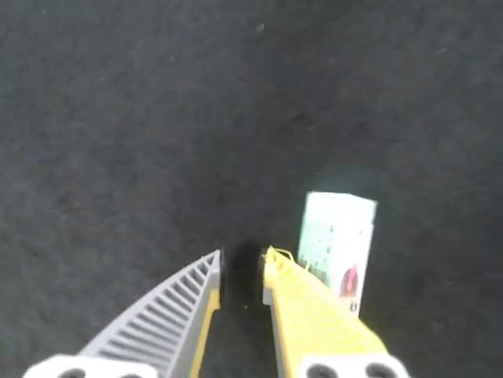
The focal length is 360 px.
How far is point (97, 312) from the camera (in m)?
0.146
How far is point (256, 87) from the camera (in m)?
0.141
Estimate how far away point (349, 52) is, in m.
0.138
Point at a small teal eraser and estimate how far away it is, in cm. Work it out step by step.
Pixel: (338, 237)
Edges: (299, 244), (368, 257)
Size in the image = √((368 − 299)² + (257 − 244)²) = 70 px
Physical size ≈ 2.7 cm
Depth = focal length × physical size / size in the image = 360 × 2.7 / 70 = 13.9 cm
